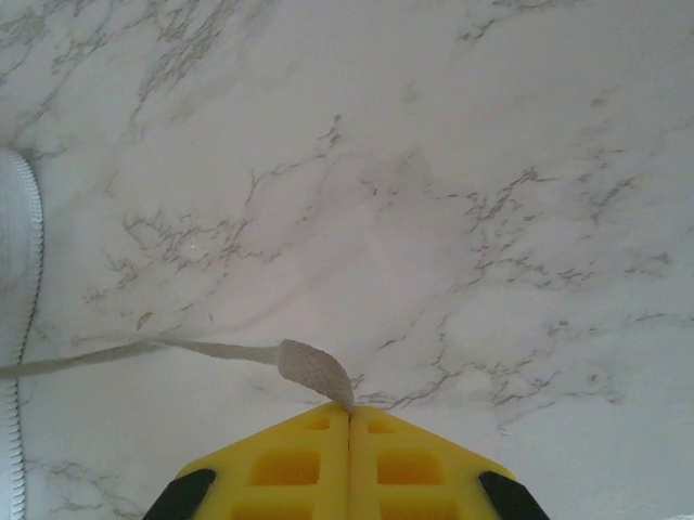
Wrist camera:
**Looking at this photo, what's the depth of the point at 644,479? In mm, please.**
150 millimeters

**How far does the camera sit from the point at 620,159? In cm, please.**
16 centimeters

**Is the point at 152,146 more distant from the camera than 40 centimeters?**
no

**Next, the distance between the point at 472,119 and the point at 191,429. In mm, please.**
208 millimeters

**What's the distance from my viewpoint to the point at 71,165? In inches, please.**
11 inches

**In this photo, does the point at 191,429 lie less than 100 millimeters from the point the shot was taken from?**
no

